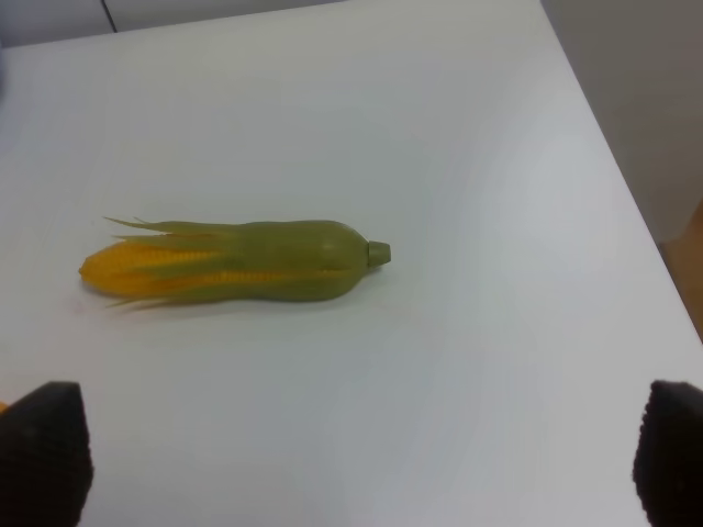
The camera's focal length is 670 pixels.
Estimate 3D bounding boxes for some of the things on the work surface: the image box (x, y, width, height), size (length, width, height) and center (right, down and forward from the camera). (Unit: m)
- yellow green corn cob: [79, 220, 311, 83], [0.194, 0.044, 0.040], [-0.075, 0.001, 0.438] m

